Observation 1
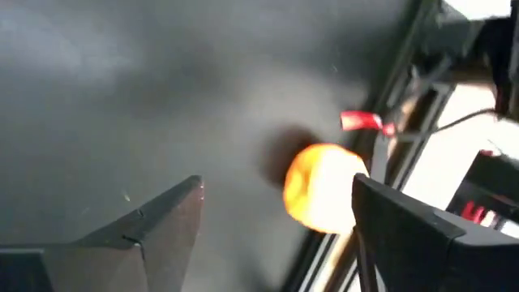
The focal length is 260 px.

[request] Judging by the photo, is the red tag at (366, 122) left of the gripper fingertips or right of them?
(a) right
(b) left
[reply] (a)
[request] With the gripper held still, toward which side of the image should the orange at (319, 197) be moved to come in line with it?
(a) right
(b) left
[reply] (b)
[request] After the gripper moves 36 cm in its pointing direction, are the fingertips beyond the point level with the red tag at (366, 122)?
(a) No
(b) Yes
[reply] (b)
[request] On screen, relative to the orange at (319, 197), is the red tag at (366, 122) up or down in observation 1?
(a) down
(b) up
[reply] (b)
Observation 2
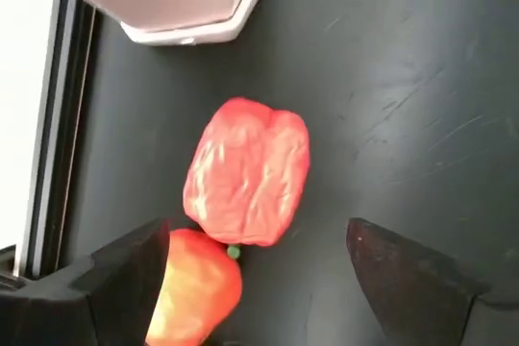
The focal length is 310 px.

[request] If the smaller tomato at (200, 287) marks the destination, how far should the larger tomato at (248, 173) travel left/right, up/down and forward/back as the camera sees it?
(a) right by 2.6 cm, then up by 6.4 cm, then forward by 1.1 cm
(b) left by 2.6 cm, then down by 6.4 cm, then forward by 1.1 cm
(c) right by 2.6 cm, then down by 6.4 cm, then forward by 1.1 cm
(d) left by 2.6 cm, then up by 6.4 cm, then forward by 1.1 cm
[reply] (b)
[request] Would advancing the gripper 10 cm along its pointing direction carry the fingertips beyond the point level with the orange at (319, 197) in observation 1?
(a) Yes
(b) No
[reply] (a)
